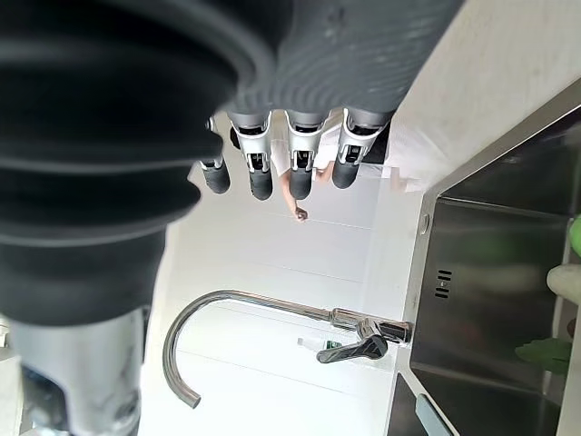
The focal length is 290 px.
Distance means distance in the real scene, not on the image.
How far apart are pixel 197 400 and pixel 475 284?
0.493 meters

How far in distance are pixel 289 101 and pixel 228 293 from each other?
1.651ft

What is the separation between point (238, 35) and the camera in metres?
0.059

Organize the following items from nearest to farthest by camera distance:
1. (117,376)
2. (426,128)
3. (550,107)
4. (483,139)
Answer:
1. (117,376)
2. (550,107)
3. (483,139)
4. (426,128)

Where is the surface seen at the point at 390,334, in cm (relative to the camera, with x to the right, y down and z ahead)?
(19.8, 17.6, 49.7)

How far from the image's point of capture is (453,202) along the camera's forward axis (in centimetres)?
46.0

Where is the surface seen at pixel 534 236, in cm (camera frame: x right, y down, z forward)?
(40.1, 0.4, 44.3)

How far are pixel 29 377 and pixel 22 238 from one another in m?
0.032

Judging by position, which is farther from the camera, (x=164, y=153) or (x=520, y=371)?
(x=520, y=371)

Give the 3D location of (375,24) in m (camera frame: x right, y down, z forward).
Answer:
(0.023, -0.050, 0.067)

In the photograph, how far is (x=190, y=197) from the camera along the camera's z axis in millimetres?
72

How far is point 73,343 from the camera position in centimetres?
6.1

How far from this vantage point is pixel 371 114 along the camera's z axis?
11.4 centimetres

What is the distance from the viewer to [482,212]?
45.4 cm

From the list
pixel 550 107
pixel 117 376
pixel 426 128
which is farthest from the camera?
pixel 426 128

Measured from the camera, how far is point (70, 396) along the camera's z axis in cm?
6.3

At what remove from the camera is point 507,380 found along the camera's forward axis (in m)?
0.428

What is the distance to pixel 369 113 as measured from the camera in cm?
11.2

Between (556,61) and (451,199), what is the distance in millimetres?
274

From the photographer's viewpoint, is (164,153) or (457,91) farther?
(457,91)

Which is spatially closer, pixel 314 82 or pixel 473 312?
pixel 314 82

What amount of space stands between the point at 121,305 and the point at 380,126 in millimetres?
122

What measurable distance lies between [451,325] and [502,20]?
0.408 metres
